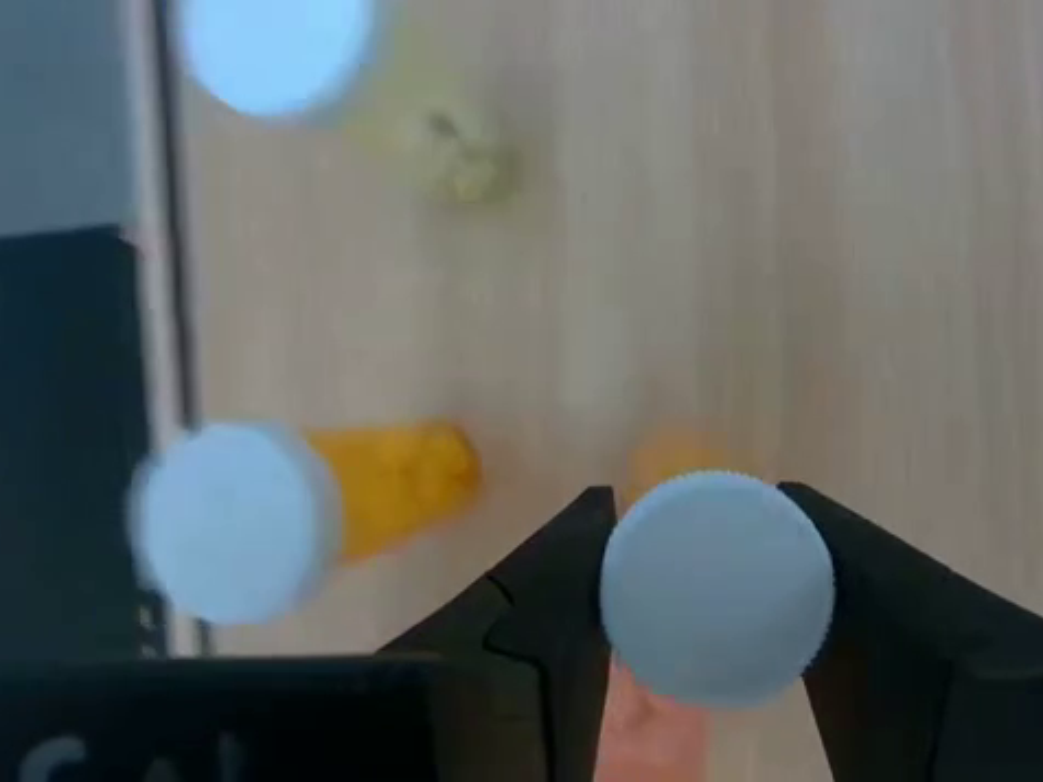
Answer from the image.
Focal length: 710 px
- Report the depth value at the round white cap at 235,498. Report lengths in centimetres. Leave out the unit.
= 9.1
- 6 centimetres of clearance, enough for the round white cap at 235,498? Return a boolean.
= true
